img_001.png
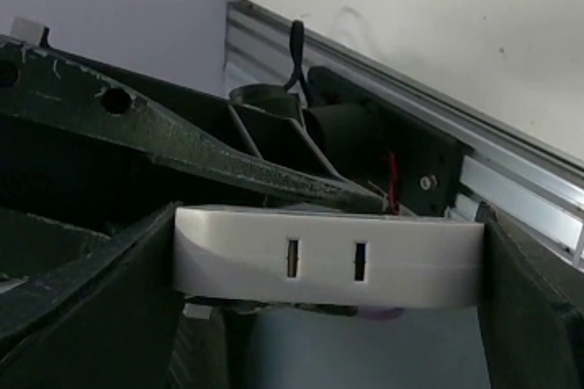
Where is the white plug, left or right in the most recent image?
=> right
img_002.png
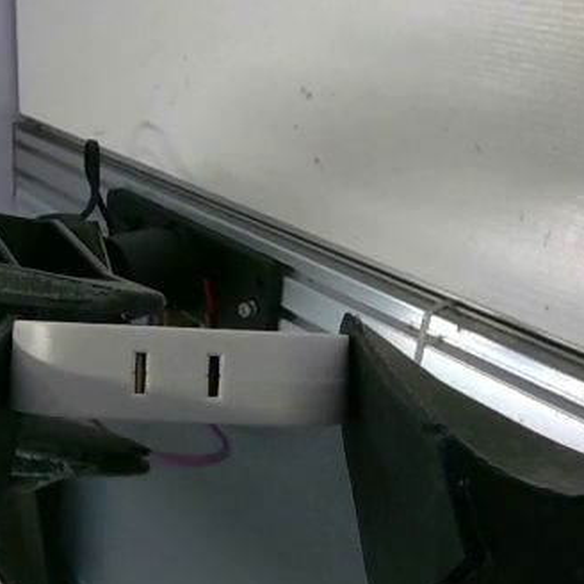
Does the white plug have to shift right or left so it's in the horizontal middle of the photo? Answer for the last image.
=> right
